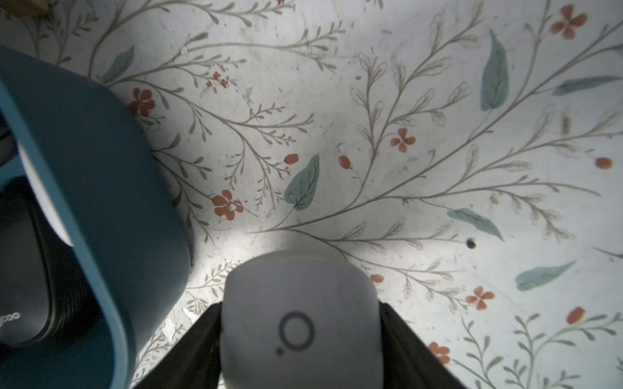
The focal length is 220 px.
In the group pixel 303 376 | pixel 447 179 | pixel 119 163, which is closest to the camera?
pixel 303 376

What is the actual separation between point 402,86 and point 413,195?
57 millimetres

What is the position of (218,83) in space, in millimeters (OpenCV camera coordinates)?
(-48, -57, 125)

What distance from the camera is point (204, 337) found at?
7.6cm

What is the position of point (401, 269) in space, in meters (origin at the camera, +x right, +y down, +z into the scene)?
(0.062, 0.045, 0.136)

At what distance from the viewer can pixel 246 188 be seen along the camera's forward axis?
5.32 inches

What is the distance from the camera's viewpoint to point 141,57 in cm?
12.6

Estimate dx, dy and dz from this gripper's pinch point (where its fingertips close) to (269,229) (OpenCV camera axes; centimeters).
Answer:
(-2.2, -2.8, 4.4)

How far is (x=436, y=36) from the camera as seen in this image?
0.362 feet

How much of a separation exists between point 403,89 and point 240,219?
118mm

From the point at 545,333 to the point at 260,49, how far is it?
0.763ft

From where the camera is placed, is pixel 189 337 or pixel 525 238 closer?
pixel 189 337

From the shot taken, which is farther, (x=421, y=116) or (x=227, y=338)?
(x=421, y=116)

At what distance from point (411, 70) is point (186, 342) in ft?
0.49

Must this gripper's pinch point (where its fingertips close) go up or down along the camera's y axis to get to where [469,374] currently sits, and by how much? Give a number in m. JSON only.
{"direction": "down", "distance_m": 0.063}

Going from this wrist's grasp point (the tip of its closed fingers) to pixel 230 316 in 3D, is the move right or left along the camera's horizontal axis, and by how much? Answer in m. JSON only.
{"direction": "left", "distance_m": 0.025}

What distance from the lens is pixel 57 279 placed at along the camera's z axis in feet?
0.43

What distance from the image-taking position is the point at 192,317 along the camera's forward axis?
158 mm

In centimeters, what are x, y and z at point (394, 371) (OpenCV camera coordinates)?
(3.2, 6.0, 7.7)

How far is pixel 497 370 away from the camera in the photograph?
142mm

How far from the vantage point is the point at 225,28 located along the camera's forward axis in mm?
119

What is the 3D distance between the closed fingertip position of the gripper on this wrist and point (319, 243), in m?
0.05

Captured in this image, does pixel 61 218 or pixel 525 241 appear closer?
pixel 61 218

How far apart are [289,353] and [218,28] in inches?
5.72

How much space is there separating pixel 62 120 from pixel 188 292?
0.12m

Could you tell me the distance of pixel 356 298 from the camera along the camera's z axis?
0.07 metres

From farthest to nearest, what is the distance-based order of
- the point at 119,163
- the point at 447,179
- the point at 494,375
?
the point at 494,375
the point at 447,179
the point at 119,163
